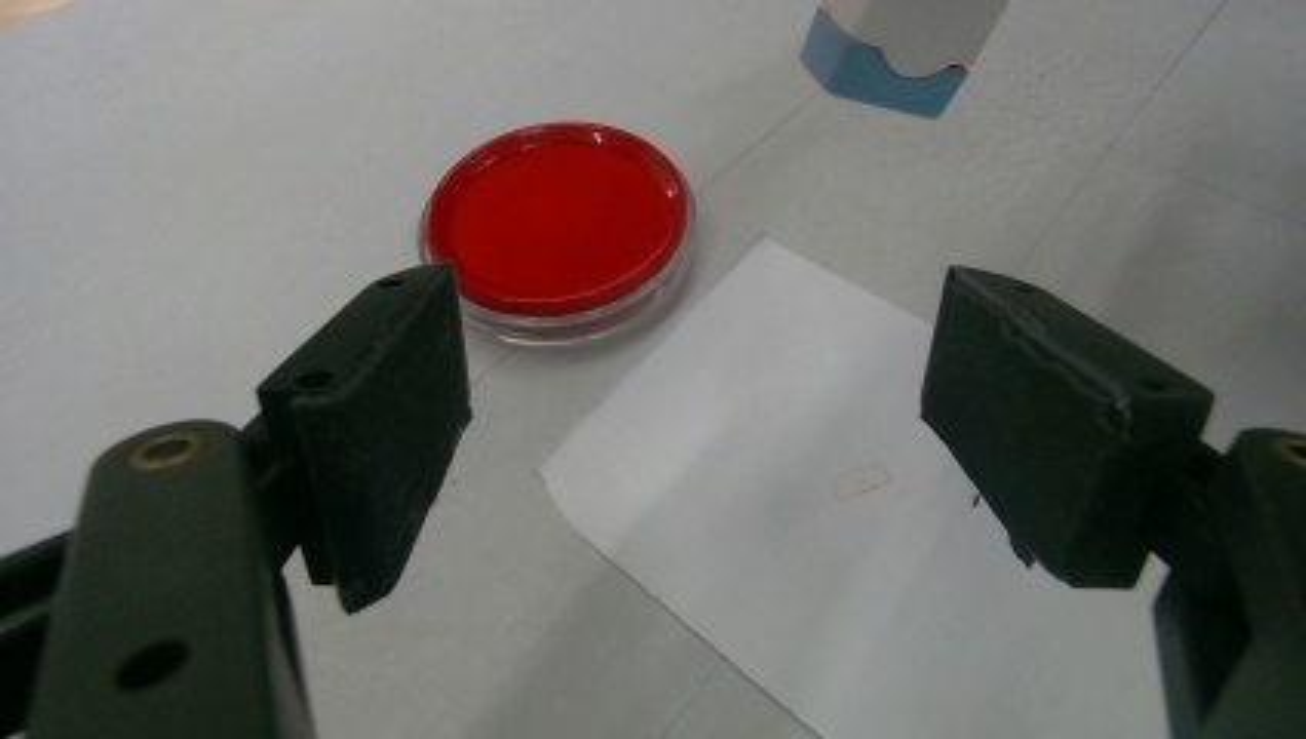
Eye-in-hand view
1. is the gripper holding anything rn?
No, the jaws are open and nothing is between them.
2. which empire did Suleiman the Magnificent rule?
The Ottoman Empire
3. Does a 5 cm opening suffice to grasp the dish at (555, 229) across its width?
No
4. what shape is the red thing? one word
Round
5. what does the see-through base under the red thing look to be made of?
Clear plastic
